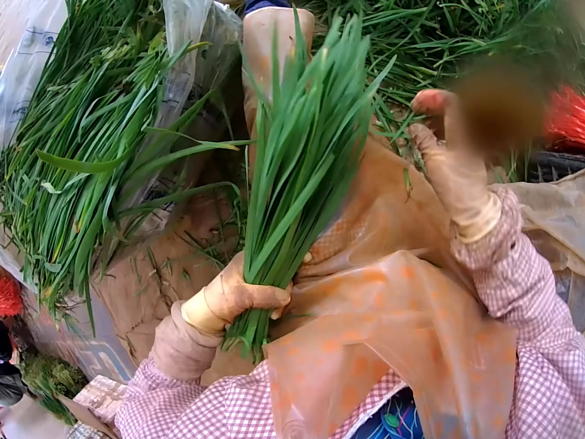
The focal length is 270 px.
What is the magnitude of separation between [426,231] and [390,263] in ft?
0.438

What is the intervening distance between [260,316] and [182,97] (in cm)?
27.3

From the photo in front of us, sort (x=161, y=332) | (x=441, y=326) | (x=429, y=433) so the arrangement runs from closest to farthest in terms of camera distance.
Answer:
(x=429, y=433) → (x=441, y=326) → (x=161, y=332)

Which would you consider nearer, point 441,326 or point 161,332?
point 441,326

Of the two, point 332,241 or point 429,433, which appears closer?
point 429,433

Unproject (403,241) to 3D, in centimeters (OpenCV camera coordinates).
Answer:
(14.6, 2.8, 33.2)

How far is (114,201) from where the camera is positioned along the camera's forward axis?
26.8 centimetres

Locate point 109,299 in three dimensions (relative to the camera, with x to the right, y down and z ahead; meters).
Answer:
(-0.688, 0.294, 0.811)

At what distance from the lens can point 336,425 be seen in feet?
0.472

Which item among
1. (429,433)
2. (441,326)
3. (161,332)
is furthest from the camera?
(161,332)

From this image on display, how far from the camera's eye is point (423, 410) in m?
0.121

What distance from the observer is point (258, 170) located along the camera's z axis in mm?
249

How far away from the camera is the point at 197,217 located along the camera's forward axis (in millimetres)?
661

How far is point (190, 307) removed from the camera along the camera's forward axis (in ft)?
0.916

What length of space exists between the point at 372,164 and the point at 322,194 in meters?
0.098

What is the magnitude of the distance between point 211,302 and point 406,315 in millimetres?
202

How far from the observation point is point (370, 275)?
261 mm

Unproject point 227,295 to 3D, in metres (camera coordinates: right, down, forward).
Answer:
(-0.069, 0.080, 0.271)

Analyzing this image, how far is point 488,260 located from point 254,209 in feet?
0.764

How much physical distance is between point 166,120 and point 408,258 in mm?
310

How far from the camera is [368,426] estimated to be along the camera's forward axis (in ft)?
0.493

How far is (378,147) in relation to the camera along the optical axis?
12.87 inches
